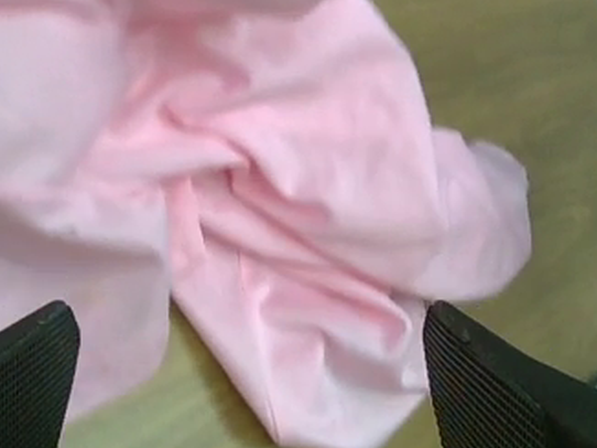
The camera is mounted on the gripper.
Query: what depth is the surface at (288,355) at
Spell it out.
Result: thirty-three centimetres
Query: Is the surface at (24,275) nearer to the point the photo was taken from than the surface at (423,443)? Write 1 for yes and 0 for no.
Result: 1
Query: Is the surface at (420,421) nearer the camera than the surface at (396,240), or is it the reverse?
Result: the surface at (396,240)
Query: Please identify which of the surface at (10,150) and the surface at (251,214) is nearest the camera.
Result: the surface at (10,150)
